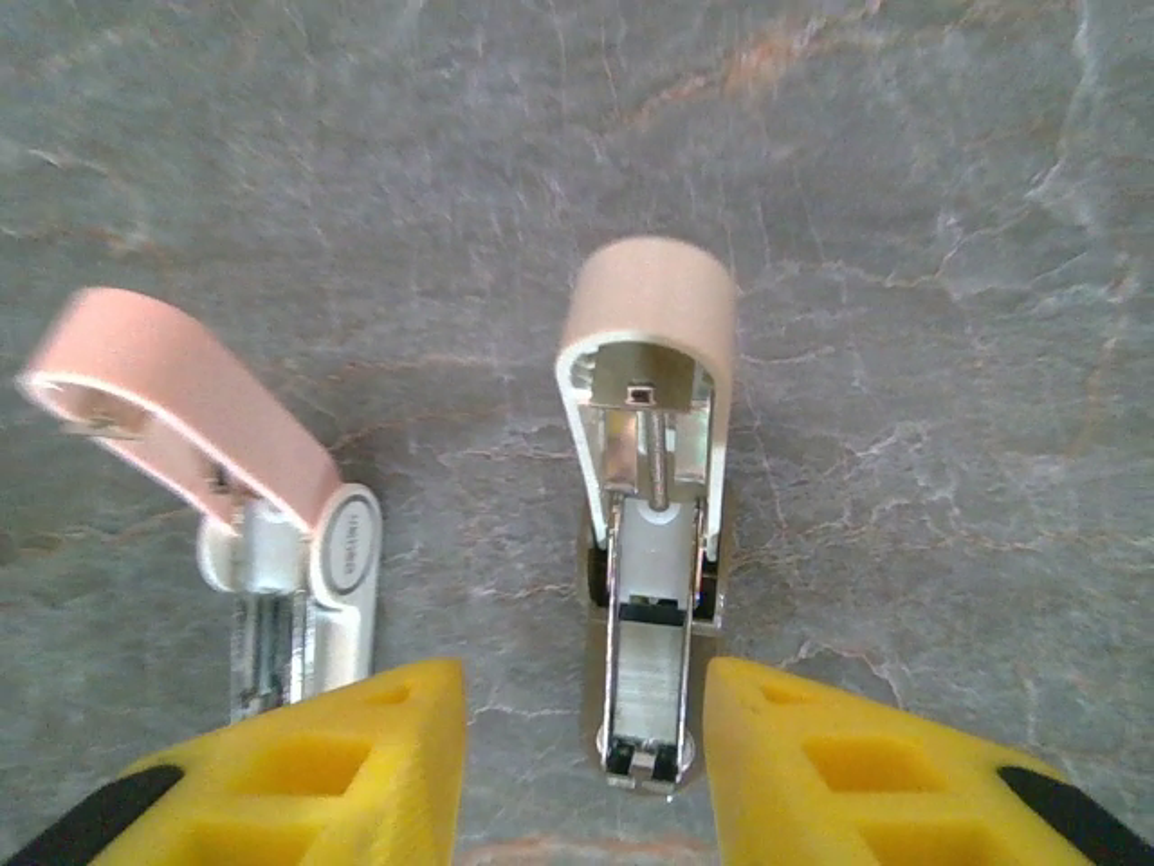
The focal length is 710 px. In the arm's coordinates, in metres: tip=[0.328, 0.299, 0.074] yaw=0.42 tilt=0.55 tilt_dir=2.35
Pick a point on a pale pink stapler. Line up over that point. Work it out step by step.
Pale pink stapler: pixel (134, 377)
Where the gripper would land: (630, 628)
Offset right in the picture: about -0.060 m
Offset up in the picture: about 0.042 m
Picture right, in the arm's axes = (cos(yaw), sin(yaw)) = (cos(0.42), sin(0.42)) = (0.913, 0.408)
Picture up, in the arm's axes = (-sin(yaw), cos(yaw)) = (-0.408, 0.913)
Move = offset right * picture right + offset up * picture up = -0.060 * (0.913, 0.408) + 0.042 * (-0.408, 0.913) = (-0.072, 0.014) m
New position = tip + move = (0.328, 0.299) + (-0.072, 0.014) = (0.256, 0.313) m
Length of the move = sqrt((-0.072)^2 + 0.014^2) = 0.073 m
Lined up before moving (within 0.02 m)? 0.073 >= 0.02, so no
